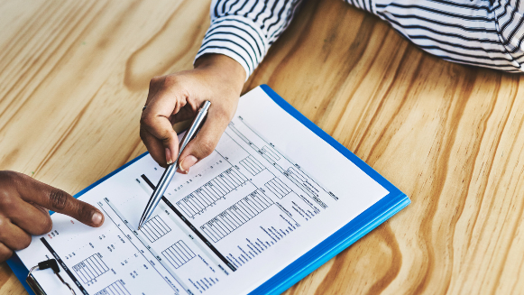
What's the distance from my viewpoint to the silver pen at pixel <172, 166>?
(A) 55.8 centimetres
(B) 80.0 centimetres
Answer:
(A) 55.8 centimetres
